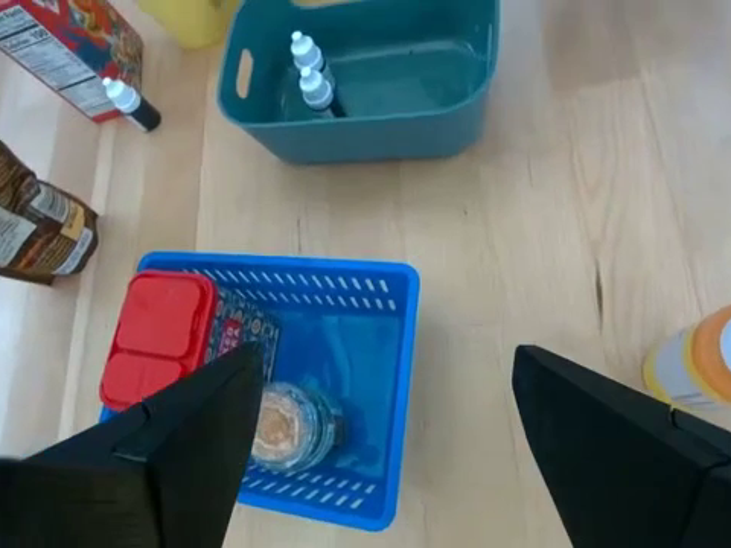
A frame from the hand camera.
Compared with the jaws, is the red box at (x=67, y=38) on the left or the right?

left

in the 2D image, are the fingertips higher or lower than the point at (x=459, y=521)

higher

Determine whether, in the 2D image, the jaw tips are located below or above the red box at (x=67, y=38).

below

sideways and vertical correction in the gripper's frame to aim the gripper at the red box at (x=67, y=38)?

7.5 in left and 3.7 in up

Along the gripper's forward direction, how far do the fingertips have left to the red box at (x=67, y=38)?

around 10.1 in

